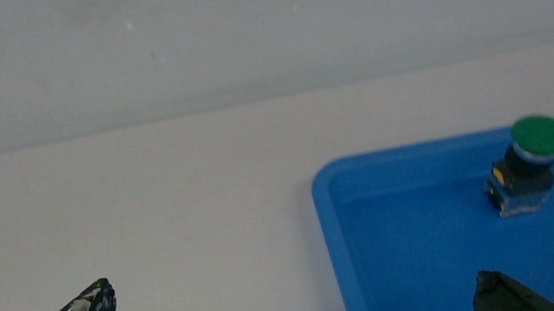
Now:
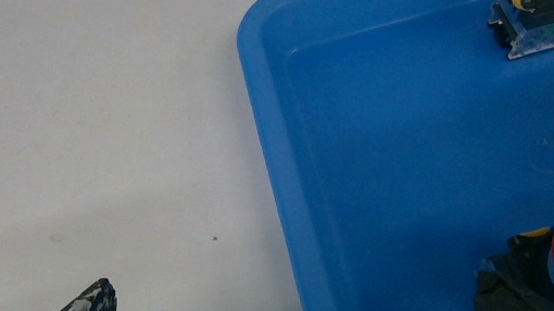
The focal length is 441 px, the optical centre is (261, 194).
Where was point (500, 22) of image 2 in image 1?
[491, 191]
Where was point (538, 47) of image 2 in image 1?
[519, 210]
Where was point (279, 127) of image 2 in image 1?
[344, 250]
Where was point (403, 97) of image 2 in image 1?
[427, 237]
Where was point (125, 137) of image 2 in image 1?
[221, 251]
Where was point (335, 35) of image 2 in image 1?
[376, 191]
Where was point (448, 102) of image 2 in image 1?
[459, 242]
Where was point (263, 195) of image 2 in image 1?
[327, 299]
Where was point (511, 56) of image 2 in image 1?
[501, 214]
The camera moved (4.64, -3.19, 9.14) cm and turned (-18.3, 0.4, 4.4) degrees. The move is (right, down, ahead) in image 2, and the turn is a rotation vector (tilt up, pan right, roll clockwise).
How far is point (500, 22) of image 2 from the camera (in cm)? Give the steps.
Match in image 1: (491, 191)
Lens distortion: small
Without the rotation = (491, 191) rotated by (18.3, -0.4, -4.4) degrees = (495, 26)
Disparity in x = 495 - 500 = -5 px, too small to triangulate
Depth by eye: about 24.1 cm
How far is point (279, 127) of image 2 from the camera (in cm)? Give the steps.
Match in image 1: (344, 250)
Lens distortion: small
Without the rotation = (344, 250) rotated by (18.3, -0.4, -4.4) degrees = (340, 101)
Disparity in x = 340 - 279 = 61 px
Pixels from centre = 340 - 261 = 79 px
Depth = (focal length * move right - pixels from centre * move ahead) / disparity = (441 * 4.64 - 79 * 9.14) / 61 = (2046.24 - 722.06) / 61 = 1324.18 / 61 = 21.7 cm
